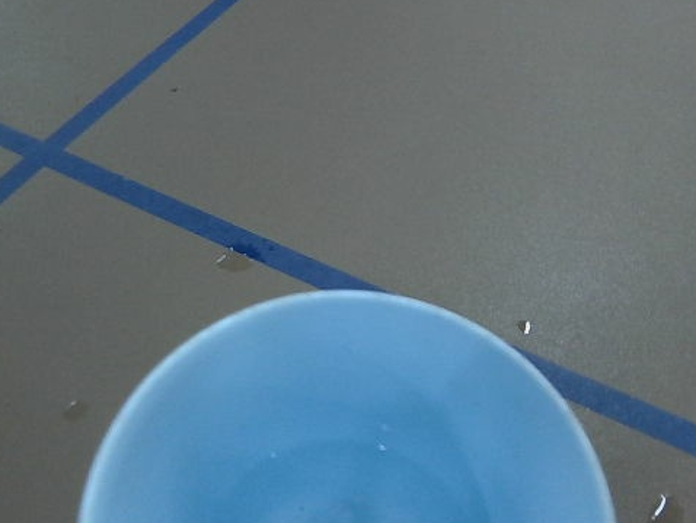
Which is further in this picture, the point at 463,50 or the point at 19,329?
the point at 463,50

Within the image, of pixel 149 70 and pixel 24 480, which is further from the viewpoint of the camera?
pixel 149 70

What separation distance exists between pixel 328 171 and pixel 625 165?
0.380 feet

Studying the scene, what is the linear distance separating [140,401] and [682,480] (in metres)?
0.154

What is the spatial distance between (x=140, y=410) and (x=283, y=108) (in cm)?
19.6

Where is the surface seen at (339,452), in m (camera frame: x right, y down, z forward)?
(-0.002, 0.045, 0.158)

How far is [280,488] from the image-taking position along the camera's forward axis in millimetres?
159

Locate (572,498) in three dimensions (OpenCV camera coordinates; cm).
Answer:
(3.6, 3.8, 10.7)

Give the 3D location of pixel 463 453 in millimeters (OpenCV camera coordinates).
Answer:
(24, 40, 138)

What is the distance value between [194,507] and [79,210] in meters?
0.142

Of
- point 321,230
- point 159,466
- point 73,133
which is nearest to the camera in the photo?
point 159,466

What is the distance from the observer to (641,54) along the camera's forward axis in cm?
31.3

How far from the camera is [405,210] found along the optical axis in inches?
9.75

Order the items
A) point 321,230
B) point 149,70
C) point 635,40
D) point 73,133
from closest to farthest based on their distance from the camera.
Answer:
point 321,230, point 73,133, point 149,70, point 635,40

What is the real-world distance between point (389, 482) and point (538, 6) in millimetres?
262

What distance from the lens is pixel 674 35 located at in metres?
0.322

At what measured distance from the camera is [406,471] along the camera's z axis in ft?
0.521

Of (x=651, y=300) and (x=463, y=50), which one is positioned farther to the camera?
(x=463, y=50)

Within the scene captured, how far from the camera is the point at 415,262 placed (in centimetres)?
23.3

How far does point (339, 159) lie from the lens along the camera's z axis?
0.866 ft

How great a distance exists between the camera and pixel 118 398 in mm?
197

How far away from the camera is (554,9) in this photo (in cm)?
33.4

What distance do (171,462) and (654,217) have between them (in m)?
0.200
